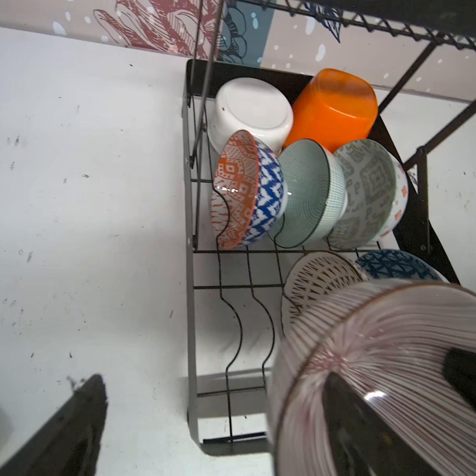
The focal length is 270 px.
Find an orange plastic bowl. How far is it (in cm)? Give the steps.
Pixel: (337, 103)
Opposite edges: (293, 104), (374, 121)
Apparent size = √((374 - 293)² + (121 - 104)²) = 83 px
Real size ≈ 9.9 cm
Depth = focal length · real size / apparent size = 270 · 9.9 / 83 = 32.2 cm
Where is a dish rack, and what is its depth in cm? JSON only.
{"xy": [236, 280], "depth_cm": 31.1}
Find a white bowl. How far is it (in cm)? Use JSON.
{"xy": [252, 108], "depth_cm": 32.9}
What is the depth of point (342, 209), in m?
0.264
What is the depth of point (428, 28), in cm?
14.4
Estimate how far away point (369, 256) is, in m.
0.273
